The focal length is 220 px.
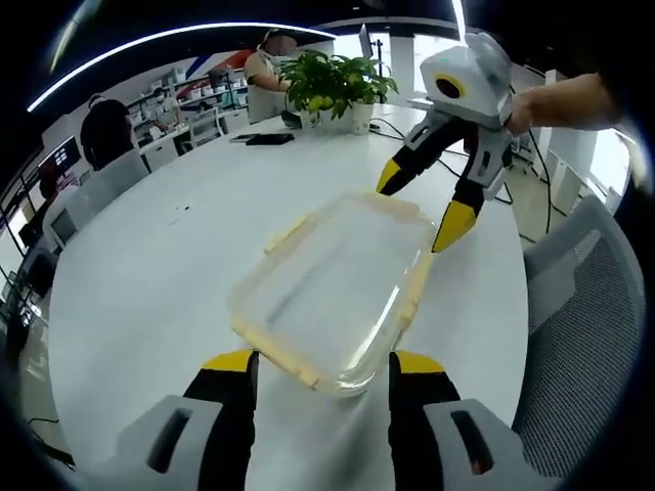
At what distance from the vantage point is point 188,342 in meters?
0.176

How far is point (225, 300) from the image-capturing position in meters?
0.214

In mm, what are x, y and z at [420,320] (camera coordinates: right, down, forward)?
(91, 64, 186)

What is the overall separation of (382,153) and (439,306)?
434mm

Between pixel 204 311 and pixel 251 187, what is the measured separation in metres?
0.273

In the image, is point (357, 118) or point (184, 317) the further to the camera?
point (357, 118)

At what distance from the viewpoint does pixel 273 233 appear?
0.949 ft

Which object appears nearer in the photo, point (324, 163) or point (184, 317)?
point (184, 317)

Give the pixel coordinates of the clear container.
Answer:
(333, 292)

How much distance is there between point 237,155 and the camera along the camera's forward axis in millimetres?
568

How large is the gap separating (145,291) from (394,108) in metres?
1.665

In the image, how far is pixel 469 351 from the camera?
0.155m

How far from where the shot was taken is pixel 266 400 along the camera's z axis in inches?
5.55

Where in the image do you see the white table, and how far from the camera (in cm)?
(153, 276), 24.2 cm

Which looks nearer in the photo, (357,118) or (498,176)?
(498,176)

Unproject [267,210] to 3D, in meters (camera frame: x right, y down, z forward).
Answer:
(-0.090, -0.068, 0.332)

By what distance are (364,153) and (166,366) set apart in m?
0.566

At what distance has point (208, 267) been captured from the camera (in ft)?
0.819

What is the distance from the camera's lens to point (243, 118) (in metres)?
2.651
